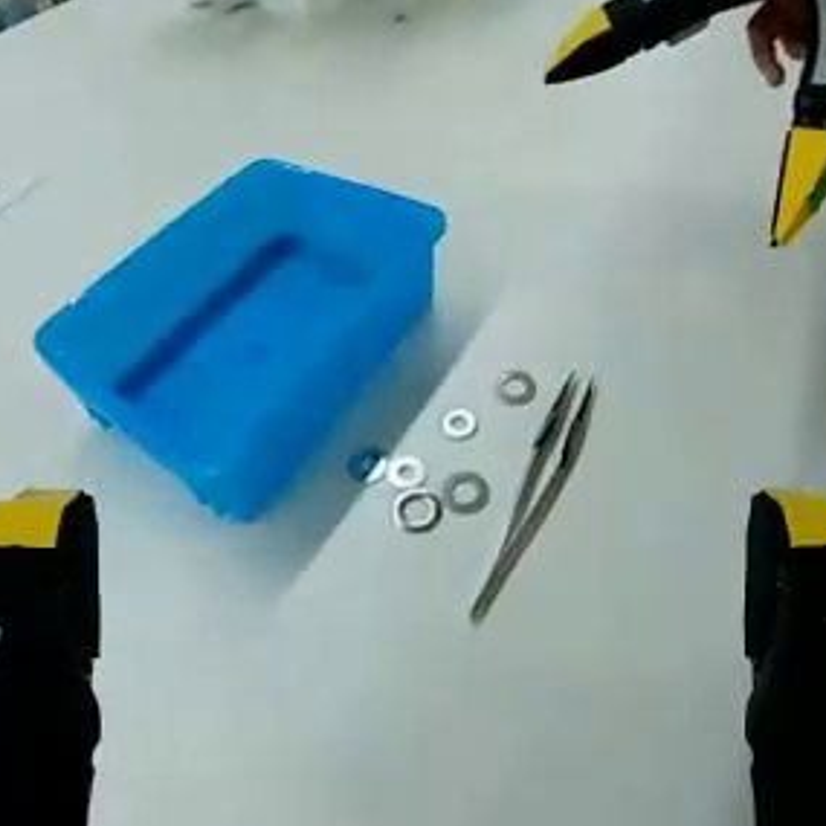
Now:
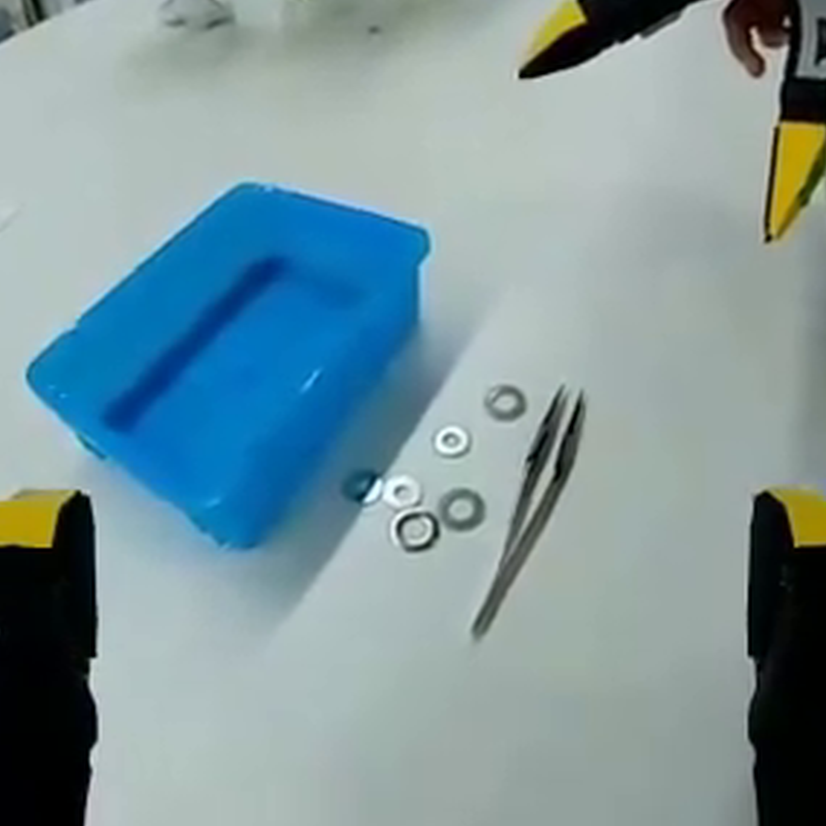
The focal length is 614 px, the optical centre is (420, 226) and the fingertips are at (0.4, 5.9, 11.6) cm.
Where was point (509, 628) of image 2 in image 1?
[509, 614]
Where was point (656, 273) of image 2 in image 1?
[667, 269]
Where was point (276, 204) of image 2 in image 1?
[294, 181]
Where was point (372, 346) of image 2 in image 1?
[383, 325]
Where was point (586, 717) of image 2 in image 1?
[585, 709]
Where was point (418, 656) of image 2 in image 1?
[420, 640]
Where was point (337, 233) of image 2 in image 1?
[353, 211]
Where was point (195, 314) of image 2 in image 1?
[207, 287]
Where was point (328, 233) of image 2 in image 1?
[345, 211]
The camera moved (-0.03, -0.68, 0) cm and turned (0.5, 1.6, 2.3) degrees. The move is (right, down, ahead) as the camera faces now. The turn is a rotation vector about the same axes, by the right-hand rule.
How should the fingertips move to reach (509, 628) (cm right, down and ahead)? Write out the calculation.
Match in image 1: (509, 614)
Lens distortion: too large to triangulate
Depth: about 18.7 cm
Right of the camera: about 3.3 cm
Down from the camera: about 14.6 cm
From the fingertips = (right, down, depth) - fingertips = (3.3, 14.6, 18.7) - (0.4, 5.9, 11.6) = (2.9, 8.7, 7.1) cm
Would closing now pinch that exact spot? no
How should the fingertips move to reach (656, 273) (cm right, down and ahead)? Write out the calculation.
Match in image 1: (667, 269)
Lens distortion: too large to triangulate
Depth: about 33.7 cm
Right of the camera: about 13.7 cm
Down from the camera: about 2.7 cm
From the fingertips = (right, down, depth) - fingertips = (13.7, 2.7, 33.7) - (0.4, 5.9, 11.6) = (13.3, -3.2, 22.1) cm
Would closing now pinch that exact spot? no
